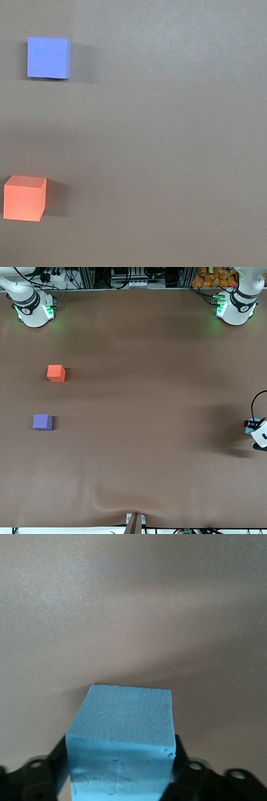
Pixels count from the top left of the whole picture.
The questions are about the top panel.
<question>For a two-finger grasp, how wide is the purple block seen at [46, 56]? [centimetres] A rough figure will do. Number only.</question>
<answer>7</answer>
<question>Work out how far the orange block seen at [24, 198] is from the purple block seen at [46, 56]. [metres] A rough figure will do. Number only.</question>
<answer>0.24</answer>
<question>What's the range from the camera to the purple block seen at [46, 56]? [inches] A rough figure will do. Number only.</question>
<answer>22</answer>
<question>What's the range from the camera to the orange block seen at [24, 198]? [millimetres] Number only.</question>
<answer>615</answer>
